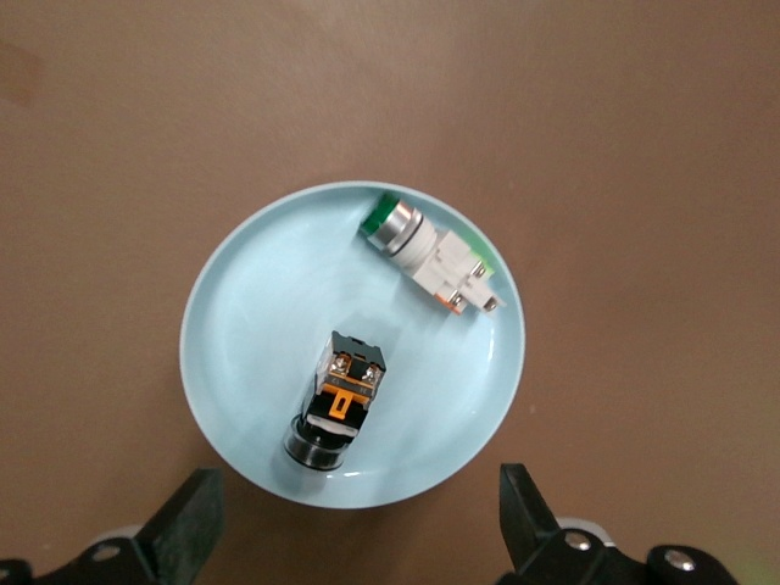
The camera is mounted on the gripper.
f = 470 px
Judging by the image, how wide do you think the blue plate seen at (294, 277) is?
The blue plate seen at (294, 277) is roughly 18.5 cm across.
